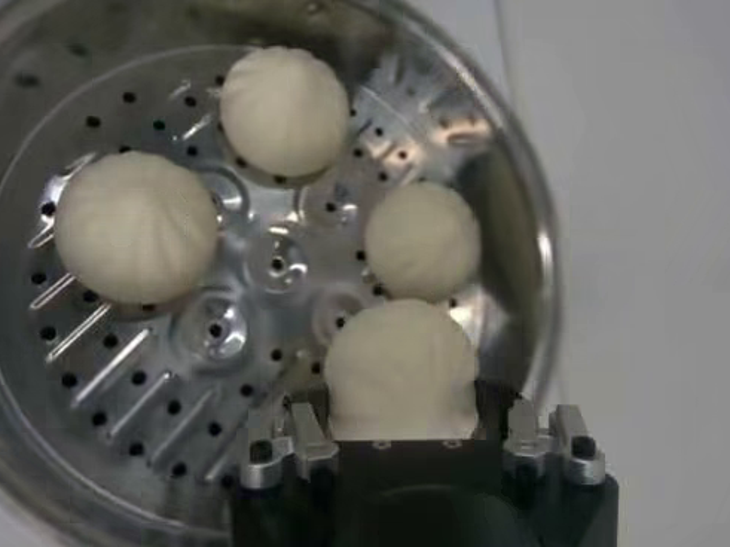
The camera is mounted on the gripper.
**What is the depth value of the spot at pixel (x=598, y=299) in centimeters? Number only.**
42.1

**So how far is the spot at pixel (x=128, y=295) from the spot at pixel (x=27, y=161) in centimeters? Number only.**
9.0

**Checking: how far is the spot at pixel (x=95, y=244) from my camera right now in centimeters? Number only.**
22.4

